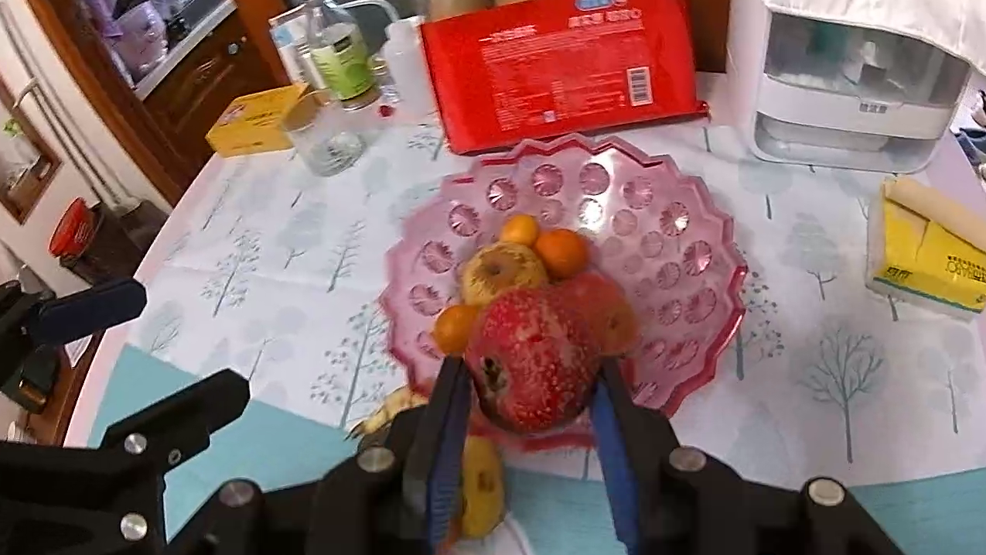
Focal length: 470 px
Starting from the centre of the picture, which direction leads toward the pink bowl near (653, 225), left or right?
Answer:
right
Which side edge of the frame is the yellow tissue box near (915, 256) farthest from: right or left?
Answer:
left
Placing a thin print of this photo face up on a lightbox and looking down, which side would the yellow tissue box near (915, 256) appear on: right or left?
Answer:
right
